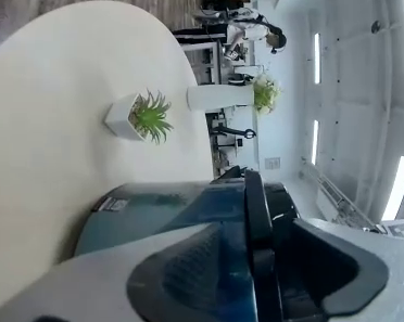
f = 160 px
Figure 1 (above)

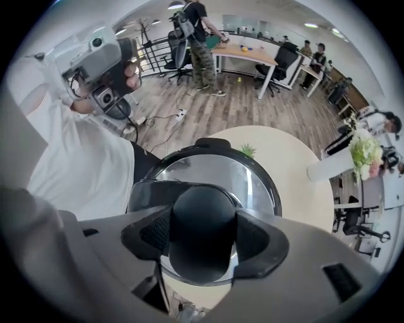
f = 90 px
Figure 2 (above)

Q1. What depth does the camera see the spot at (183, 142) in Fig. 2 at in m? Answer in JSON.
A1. {"result_m": 1.30}

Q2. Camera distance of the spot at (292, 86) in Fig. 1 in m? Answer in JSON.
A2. {"result_m": 4.23}

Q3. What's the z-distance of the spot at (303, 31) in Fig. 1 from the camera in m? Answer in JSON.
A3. {"result_m": 3.43}

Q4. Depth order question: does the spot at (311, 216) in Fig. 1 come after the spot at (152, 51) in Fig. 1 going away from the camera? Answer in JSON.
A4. {"result": true}

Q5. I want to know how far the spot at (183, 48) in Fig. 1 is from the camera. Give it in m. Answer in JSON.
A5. {"result_m": 1.62}

